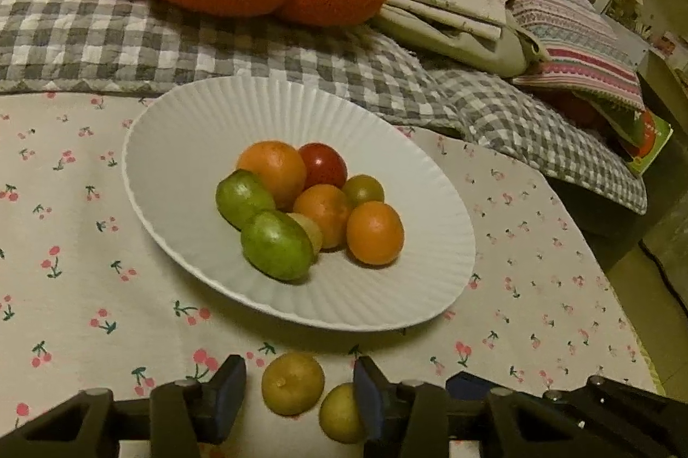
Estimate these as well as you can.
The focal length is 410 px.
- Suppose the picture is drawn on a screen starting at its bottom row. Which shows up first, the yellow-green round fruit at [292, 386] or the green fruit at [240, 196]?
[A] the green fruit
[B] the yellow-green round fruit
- B
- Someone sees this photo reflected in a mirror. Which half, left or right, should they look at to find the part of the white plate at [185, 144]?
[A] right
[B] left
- A
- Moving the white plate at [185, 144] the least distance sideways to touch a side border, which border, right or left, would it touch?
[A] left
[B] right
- A
